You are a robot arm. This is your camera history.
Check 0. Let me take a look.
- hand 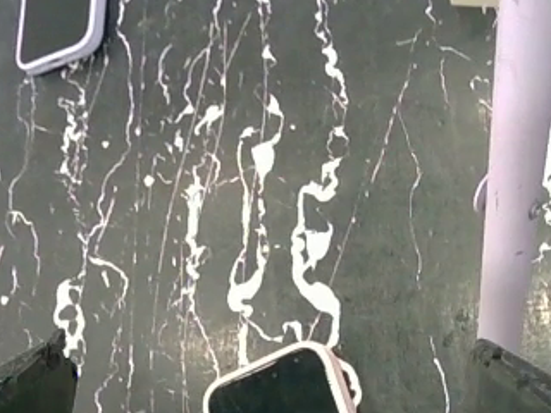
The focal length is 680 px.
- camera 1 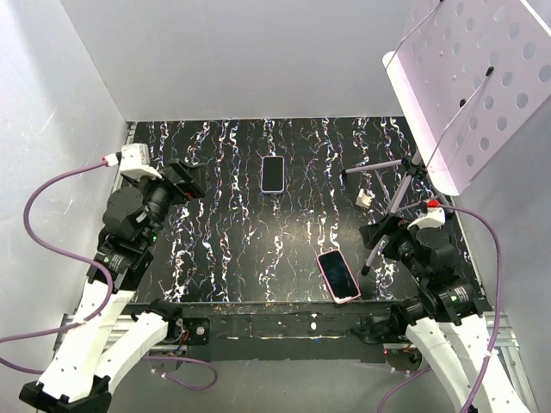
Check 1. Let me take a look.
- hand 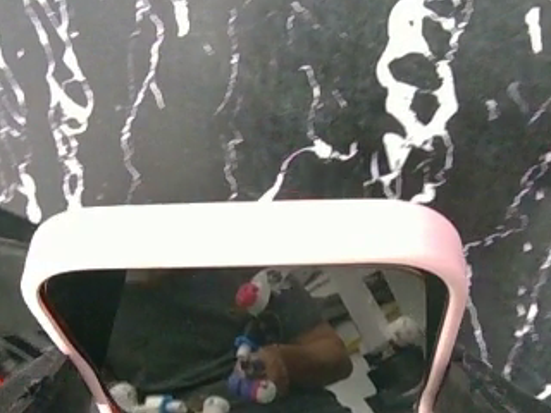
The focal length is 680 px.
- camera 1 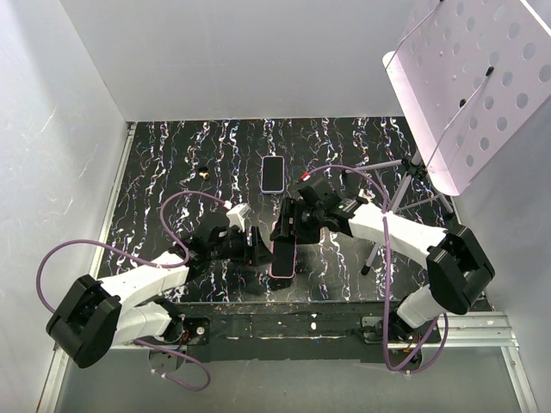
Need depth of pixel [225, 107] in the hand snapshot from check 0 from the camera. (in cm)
39.6 centimeters

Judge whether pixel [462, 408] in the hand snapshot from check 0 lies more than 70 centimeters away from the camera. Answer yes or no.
no

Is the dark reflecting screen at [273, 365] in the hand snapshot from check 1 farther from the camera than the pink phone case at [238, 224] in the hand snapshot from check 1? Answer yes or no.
yes

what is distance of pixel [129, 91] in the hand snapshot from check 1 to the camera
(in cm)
27.3 centimeters

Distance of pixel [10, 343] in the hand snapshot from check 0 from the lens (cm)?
43.3 centimeters

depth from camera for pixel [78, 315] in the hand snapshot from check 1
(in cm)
12.8 centimeters

